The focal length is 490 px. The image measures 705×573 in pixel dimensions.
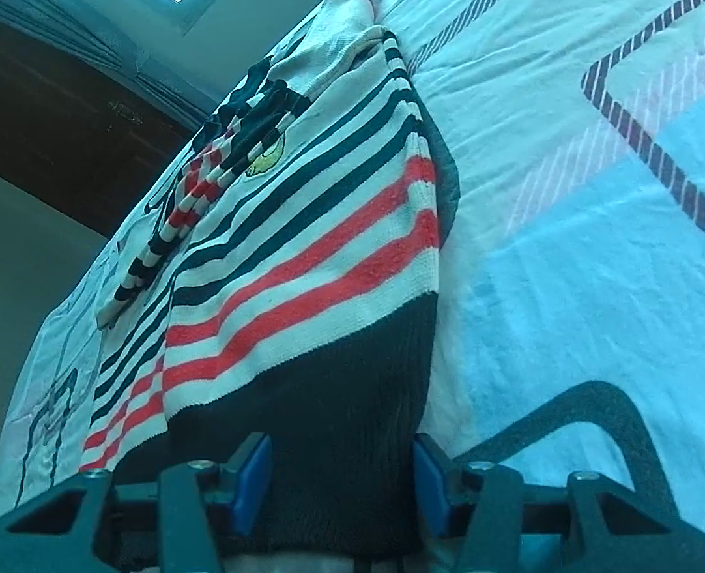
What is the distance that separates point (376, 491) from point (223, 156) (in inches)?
16.08

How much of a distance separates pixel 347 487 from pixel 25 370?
112.6cm

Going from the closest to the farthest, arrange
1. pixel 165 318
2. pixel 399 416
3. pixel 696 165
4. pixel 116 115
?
pixel 696 165 → pixel 399 416 → pixel 165 318 → pixel 116 115

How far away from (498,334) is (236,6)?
2.148 m

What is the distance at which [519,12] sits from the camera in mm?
246

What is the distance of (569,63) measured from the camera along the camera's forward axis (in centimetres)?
19.8

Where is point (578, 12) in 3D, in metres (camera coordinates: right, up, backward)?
(0.119, 0.149, -0.209)

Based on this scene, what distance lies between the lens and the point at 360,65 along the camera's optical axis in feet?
1.205

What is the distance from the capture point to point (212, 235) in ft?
1.329

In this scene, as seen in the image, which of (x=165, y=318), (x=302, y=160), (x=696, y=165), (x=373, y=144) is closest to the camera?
(x=696, y=165)

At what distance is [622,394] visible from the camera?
0.396ft

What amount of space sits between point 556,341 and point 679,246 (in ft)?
0.170

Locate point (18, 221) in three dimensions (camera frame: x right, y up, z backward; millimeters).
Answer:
(-1799, 400, -2164)

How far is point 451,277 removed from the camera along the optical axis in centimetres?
19.5

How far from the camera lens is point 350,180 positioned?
0.284 metres

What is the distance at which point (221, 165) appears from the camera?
1.464 ft

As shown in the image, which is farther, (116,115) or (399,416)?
(116,115)

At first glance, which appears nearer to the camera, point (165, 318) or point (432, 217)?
point (432, 217)

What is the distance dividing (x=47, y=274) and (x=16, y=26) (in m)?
1.284

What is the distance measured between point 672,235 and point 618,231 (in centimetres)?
2.0

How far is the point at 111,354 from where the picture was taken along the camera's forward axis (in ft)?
1.684

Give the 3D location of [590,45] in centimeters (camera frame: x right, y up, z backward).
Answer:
(11.4, 11.9, -19.3)

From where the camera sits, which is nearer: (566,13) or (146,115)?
(566,13)
